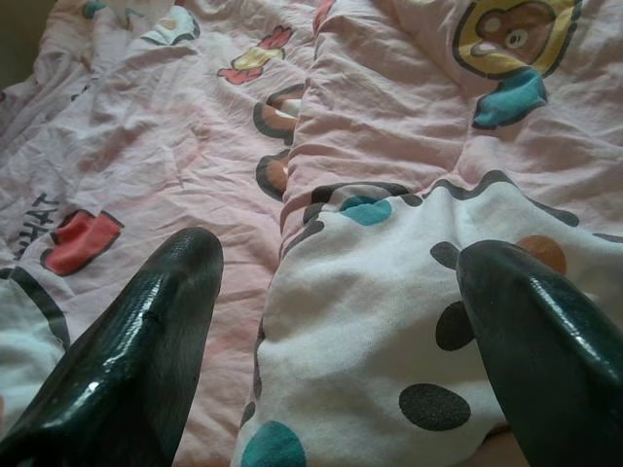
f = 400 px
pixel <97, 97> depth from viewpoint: 45.6 centimeters
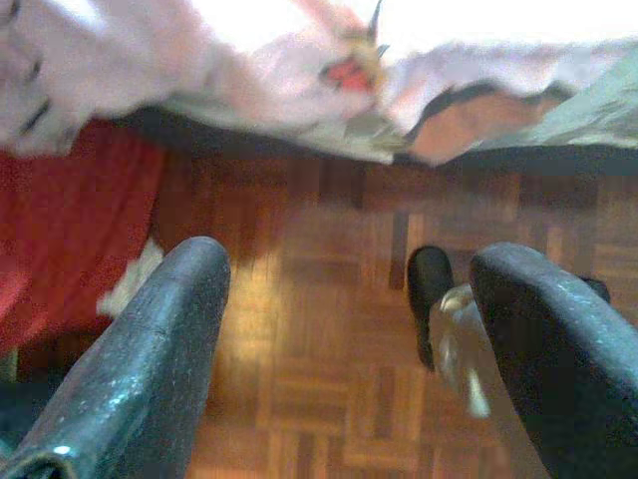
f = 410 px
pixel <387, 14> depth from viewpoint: 22.2 centimeters
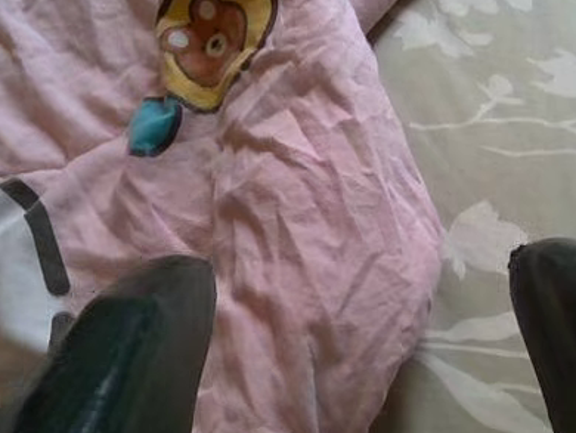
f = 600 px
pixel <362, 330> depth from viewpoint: 22.6 centimeters
